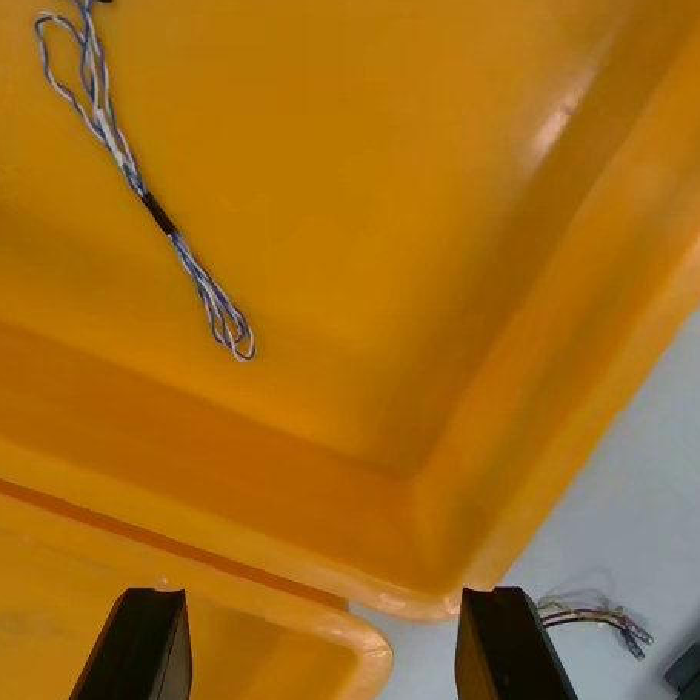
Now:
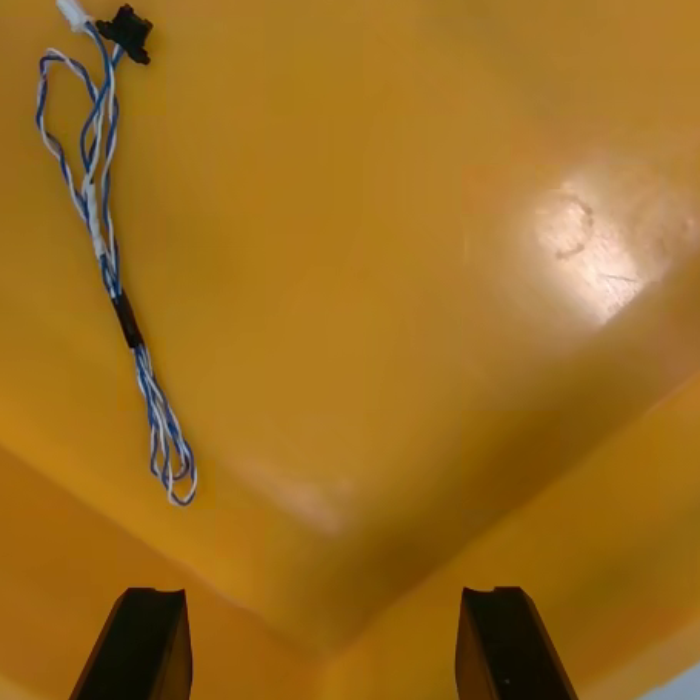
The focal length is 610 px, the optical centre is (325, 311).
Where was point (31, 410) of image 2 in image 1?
[109, 314]
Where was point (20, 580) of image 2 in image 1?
[137, 433]
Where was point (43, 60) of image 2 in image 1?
[38, 24]
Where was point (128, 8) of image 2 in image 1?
out of view
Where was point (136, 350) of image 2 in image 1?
[172, 235]
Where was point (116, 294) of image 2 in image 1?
[143, 193]
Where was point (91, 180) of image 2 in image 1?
[98, 107]
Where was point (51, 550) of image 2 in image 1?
[155, 414]
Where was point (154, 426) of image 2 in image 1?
[206, 299]
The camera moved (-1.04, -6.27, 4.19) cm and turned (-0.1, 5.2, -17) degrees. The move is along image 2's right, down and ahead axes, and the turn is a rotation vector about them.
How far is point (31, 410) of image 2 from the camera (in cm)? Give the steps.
Match in image 1: (109, 314)
Lens distortion: small
With the camera's turn undone = (109, 314) rotated by (0.1, -5.2, 17) degrees = (54, 239)
Disparity in y = 239 - 410 = -171 px
Pixels from centre = 239 - 311 = -72 px
Depth = (focal length * move down - pixels from centre * move ahead) / disparity = (610 * (-6.27) - (-72) * 4.19) / (-171) = (-3824.7 - (-301.68)) / (-171) = -3523.02 / (-171) = 20.6 cm
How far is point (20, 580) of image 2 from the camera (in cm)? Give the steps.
Match in image 1: (137, 433)
Lens distortion: small
With the camera's turn undone = (137, 433) rotated by (0.1, -5.2, 17) degrees = (47, 365)
Disparity in y = 365 - 580 = -215 px
Pixels from centre = 365 - 311 = 54 px
Depth = (focal length * move down - pixels from centre * move ahead) / disparity = (610 * (-6.27) - 54 * 4.19) / (-215) = (-3824.7 - 226.26) / (-215) = -4050.96 / (-215) = 18.8 cm
